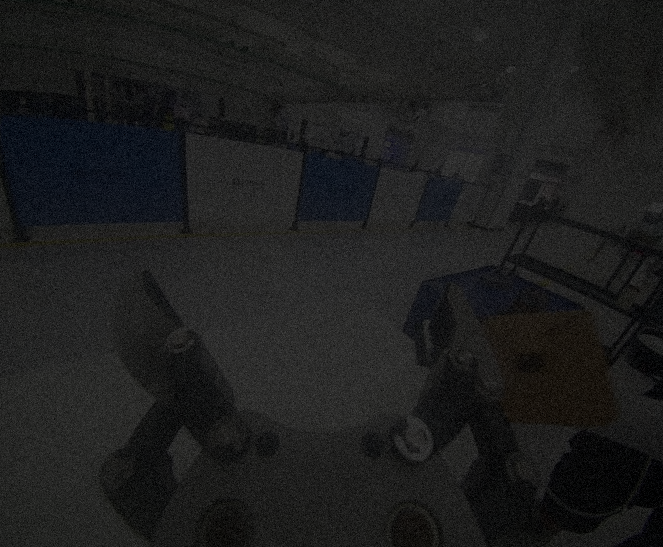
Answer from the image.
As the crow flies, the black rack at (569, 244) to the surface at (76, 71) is 9.74 m.
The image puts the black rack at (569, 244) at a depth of 4.97 m.
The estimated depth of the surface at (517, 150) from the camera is 4.96 m.
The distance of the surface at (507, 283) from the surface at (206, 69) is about 6.31 m.
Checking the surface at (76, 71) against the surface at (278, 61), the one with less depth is the surface at (76, 71).
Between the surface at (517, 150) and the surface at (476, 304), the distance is 6.10 m.
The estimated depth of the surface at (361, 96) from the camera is 6.01 m.
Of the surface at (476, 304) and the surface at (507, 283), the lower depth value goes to the surface at (476, 304).
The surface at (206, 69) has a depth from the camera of 4.69 m.
